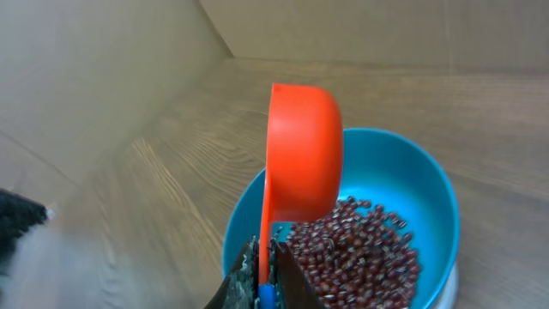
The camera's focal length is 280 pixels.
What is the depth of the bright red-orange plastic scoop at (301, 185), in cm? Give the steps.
Actual size ≈ 2.8 cm
Edges: (265, 183), (338, 188)
Size in the image = √((338 - 265)² + (188 - 183)²) = 73 px
Depth = focal length × actual size / size in the image = 280 × 2.8 / 73 = 10.7 cm
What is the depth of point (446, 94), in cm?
35.2
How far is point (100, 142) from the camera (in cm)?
83.1
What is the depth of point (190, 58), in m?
0.891
